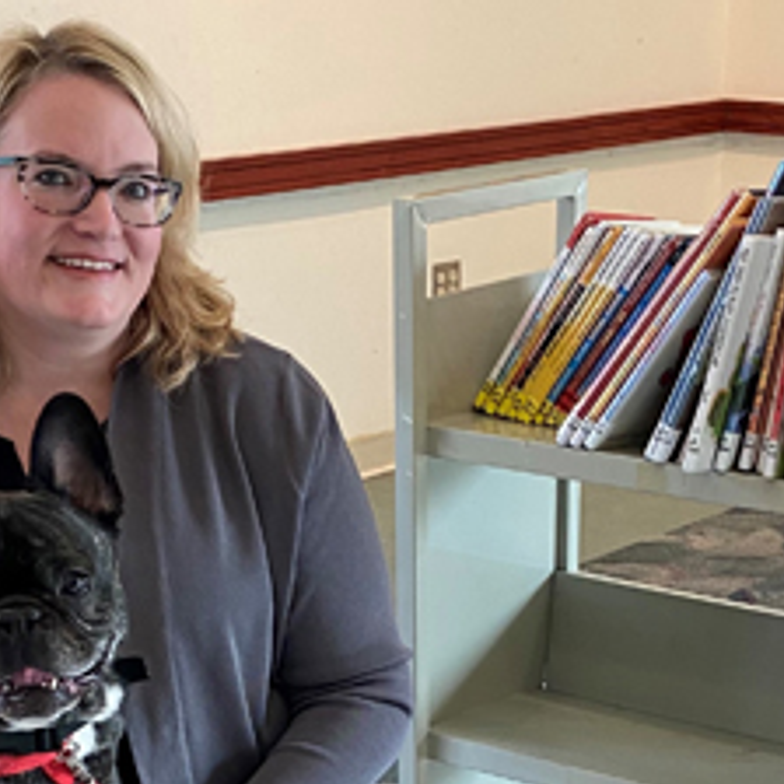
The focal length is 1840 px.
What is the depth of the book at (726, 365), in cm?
180.6
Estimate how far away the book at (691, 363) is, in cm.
184.7
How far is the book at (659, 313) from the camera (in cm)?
190.4
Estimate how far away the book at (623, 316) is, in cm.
195.4
